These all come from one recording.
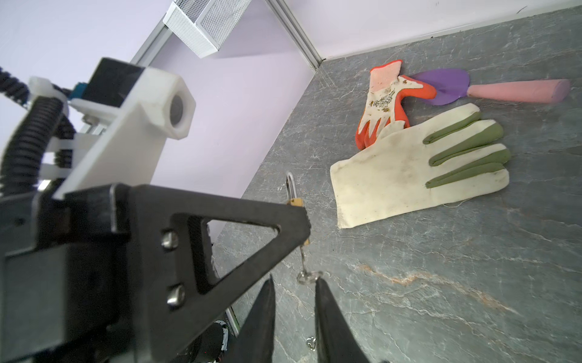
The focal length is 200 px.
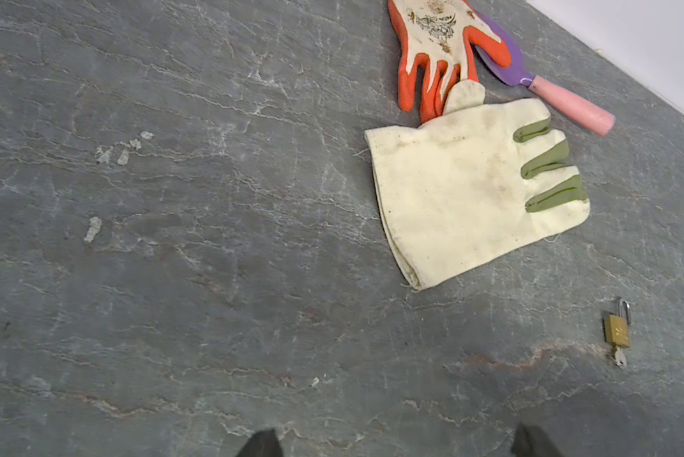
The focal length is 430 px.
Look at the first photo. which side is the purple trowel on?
right
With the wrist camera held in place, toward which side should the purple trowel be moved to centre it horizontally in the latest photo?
left
